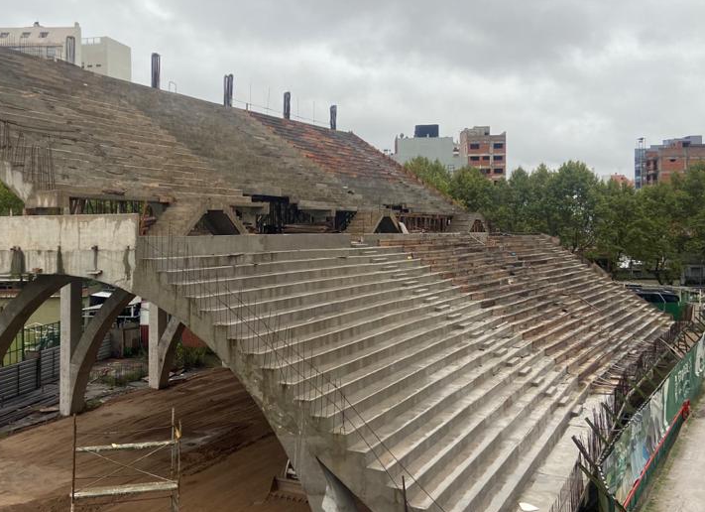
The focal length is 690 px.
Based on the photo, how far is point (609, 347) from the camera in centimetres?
2399

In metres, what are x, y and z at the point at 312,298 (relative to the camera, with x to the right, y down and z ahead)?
(-0.85, 0.89, 14.72)

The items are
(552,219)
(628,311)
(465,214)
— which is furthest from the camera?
(552,219)

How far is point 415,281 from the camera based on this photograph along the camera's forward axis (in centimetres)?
2028

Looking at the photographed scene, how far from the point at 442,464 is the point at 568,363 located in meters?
9.87

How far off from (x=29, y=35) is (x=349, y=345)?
74914 millimetres

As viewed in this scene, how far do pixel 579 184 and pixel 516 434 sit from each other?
4276 centimetres

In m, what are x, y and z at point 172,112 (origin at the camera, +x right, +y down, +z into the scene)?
(-7.32, -5.81, 27.63)

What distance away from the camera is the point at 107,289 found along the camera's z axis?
146 feet

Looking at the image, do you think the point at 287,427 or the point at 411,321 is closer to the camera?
the point at 287,427

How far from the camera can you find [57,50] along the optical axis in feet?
221

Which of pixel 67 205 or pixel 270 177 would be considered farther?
pixel 270 177

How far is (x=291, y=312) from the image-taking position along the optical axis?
44.1ft

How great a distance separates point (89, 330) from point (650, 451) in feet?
54.1

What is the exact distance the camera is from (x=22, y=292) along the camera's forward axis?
17.7 m

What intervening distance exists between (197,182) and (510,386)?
10403 mm

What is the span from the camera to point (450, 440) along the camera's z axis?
12.6 m

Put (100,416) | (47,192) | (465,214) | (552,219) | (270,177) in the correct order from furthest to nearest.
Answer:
(552,219) > (465,214) > (270,177) > (100,416) > (47,192)

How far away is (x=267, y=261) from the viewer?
50.7 feet

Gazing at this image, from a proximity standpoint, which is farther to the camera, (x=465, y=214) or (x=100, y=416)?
(x=465, y=214)

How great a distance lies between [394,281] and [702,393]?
15.3m

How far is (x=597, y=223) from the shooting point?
177ft

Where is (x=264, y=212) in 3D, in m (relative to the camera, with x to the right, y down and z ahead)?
(-2.70, -1.31, 20.97)
